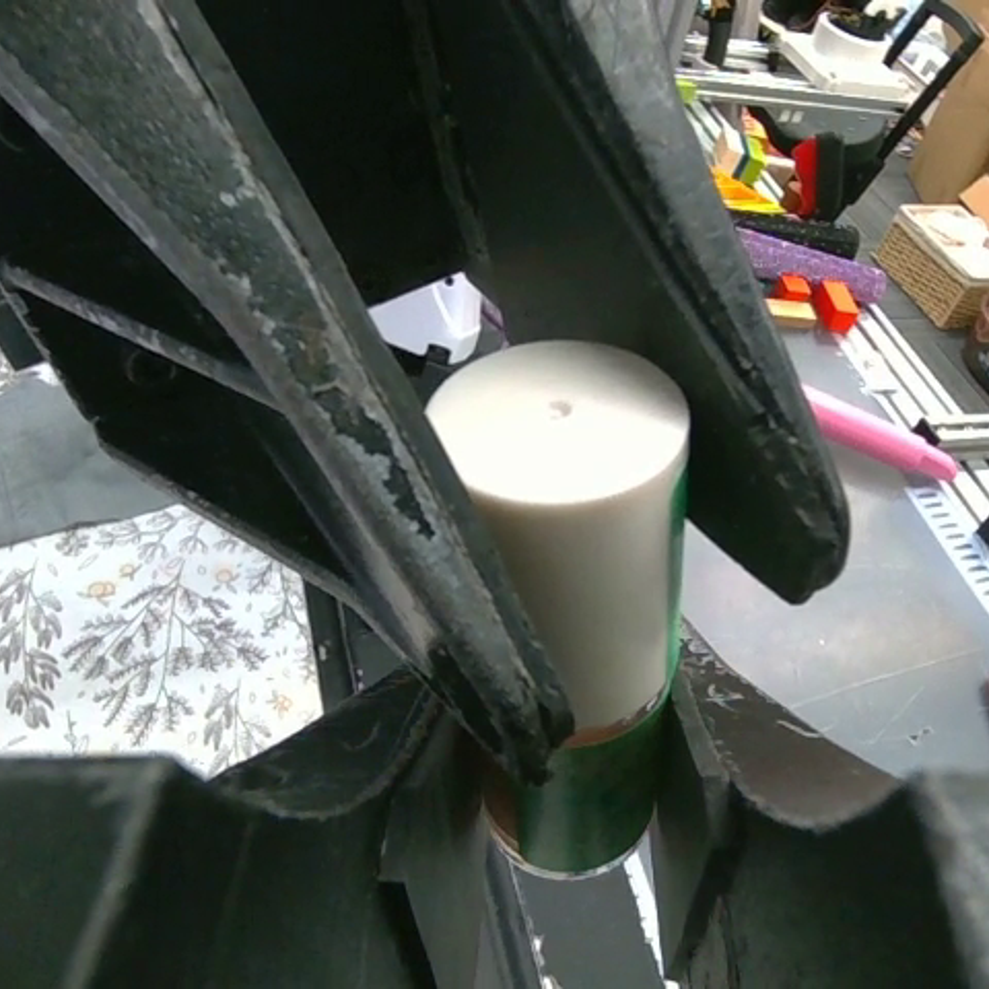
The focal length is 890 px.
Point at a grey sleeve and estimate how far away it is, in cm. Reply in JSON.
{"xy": [3, 479], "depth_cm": 51.0}
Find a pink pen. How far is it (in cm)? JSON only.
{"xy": [851, 427], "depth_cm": 72.6}
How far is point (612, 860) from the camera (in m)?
0.045
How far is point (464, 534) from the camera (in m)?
0.066
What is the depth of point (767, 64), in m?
1.328
